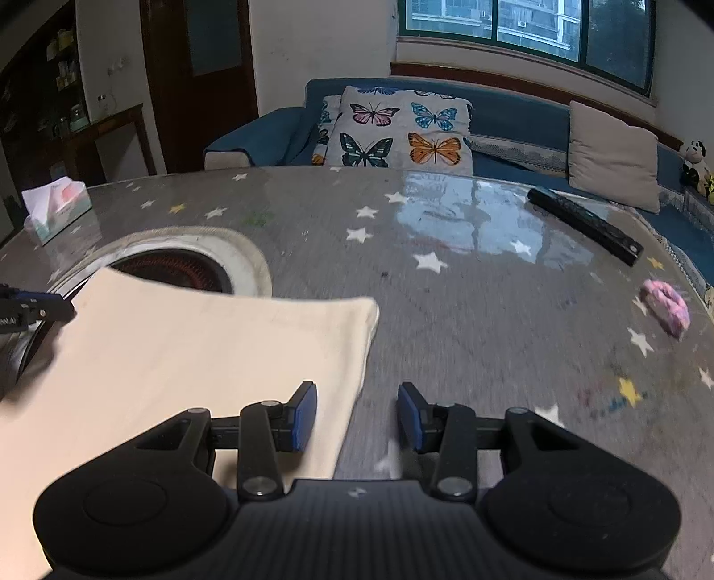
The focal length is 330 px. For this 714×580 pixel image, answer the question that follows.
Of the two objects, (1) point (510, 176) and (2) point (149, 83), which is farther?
(2) point (149, 83)

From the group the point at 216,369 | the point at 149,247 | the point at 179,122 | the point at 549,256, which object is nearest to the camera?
the point at 216,369

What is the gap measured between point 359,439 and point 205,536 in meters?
0.133

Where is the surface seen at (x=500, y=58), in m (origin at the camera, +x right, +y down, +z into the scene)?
(0.961, -1.682, 1.603)

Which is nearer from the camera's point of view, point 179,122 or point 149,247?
point 149,247

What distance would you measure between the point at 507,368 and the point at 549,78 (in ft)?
8.112

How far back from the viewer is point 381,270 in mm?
270

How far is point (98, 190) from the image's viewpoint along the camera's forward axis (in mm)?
514

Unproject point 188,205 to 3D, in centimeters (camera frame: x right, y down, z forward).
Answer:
(-22.5, -13.9, 38.9)

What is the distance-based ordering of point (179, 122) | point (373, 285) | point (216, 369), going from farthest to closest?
point (179, 122)
point (373, 285)
point (216, 369)

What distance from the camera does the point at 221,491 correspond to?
2.02 inches

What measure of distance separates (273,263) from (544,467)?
26.4 centimetres

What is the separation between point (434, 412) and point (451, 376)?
0.311 ft

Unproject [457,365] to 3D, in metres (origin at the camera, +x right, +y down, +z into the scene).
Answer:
(0.062, 0.035, 0.199)

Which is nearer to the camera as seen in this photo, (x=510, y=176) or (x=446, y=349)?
(x=446, y=349)

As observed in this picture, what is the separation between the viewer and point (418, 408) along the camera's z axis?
108 mm

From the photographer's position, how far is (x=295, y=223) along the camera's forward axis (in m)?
0.332

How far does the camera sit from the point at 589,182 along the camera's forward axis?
4.208 ft

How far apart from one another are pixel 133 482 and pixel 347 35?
206.0 cm

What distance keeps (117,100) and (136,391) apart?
283.4cm

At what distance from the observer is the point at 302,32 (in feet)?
4.549

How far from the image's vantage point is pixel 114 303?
0.802ft

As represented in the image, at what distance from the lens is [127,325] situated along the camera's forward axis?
226mm
